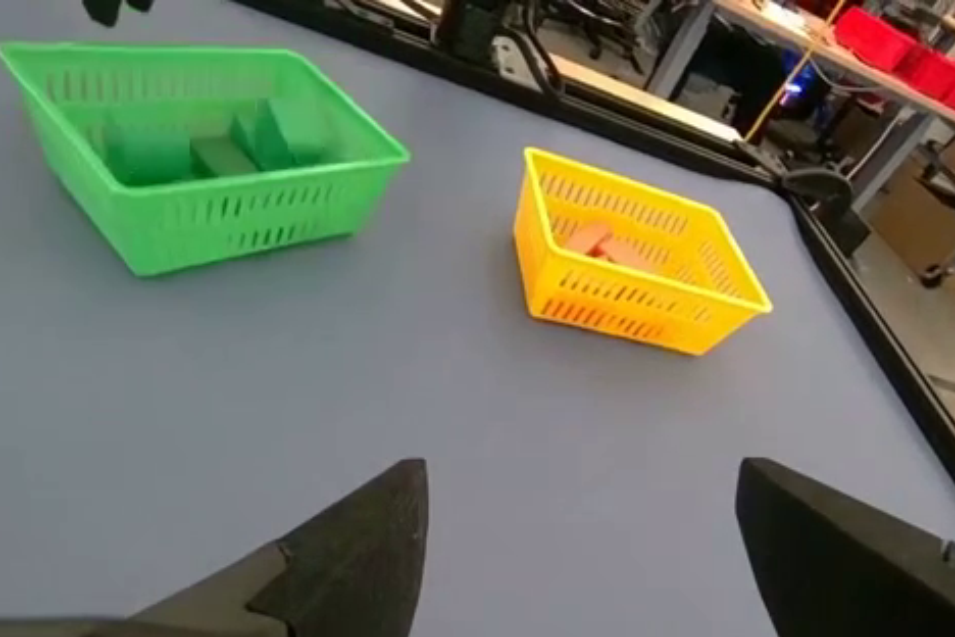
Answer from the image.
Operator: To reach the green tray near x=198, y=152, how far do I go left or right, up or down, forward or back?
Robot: 7 inches left, 2 inches up, 11 inches forward.
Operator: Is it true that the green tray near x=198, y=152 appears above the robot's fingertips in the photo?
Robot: Yes.
